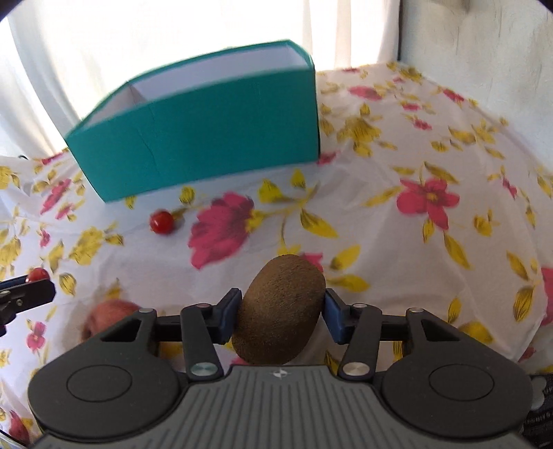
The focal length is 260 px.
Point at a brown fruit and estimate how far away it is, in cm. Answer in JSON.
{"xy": [281, 307], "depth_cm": 11.2}
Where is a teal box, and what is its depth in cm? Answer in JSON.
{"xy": [233, 110], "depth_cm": 21.7}
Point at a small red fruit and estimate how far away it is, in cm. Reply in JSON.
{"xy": [162, 222], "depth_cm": 22.6}
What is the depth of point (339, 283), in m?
0.183
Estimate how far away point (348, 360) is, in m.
0.060
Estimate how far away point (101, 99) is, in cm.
38.9
